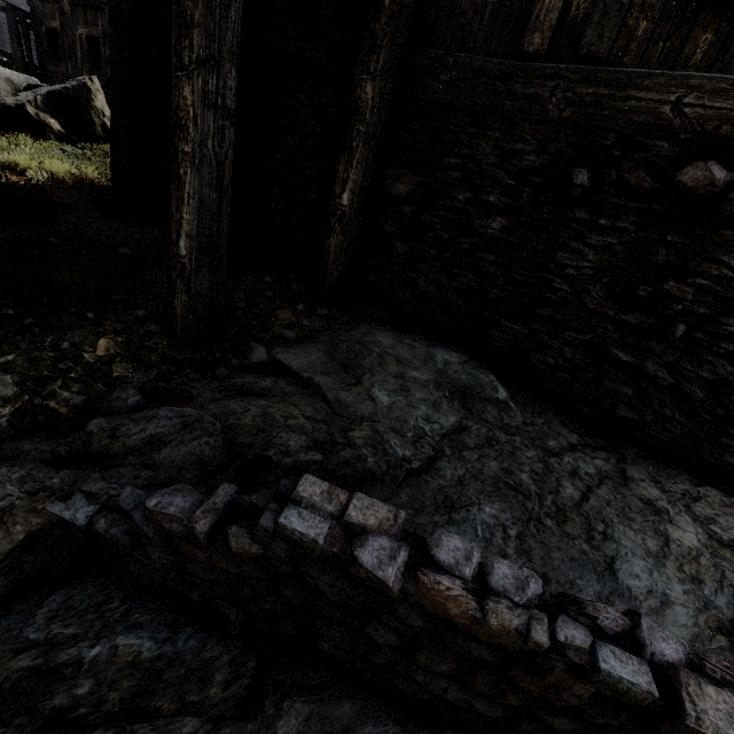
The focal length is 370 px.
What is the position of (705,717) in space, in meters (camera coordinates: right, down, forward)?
(0.98, 1.02, 1.06)

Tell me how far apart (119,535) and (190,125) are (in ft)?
8.88

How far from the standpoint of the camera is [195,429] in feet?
7.68

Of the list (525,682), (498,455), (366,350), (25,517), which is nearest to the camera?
(525,682)

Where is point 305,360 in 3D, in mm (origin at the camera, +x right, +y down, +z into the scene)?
(-598, -61, 3576)

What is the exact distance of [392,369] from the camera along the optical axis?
3.65m

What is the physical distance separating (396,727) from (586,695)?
84 cm

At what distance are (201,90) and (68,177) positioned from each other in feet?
18.6

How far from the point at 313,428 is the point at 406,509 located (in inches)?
35.4

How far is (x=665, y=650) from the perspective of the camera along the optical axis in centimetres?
120

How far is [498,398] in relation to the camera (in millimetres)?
3746

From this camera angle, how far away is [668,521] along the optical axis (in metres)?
2.87

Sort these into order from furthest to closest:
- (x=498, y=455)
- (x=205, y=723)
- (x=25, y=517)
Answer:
(x=498, y=455) > (x=25, y=517) > (x=205, y=723)

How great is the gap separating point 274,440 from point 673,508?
3.26 meters

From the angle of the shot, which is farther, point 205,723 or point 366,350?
point 366,350

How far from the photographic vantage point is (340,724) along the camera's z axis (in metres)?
1.54

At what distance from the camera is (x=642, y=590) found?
2.29m

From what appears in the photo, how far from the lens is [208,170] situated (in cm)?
283

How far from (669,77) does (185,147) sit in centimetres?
380

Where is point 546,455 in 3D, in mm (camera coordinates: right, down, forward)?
(1584, 784, 3238)

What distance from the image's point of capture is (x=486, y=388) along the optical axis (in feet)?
12.5

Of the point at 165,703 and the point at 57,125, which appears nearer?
the point at 165,703

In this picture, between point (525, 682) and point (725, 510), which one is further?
point (725, 510)
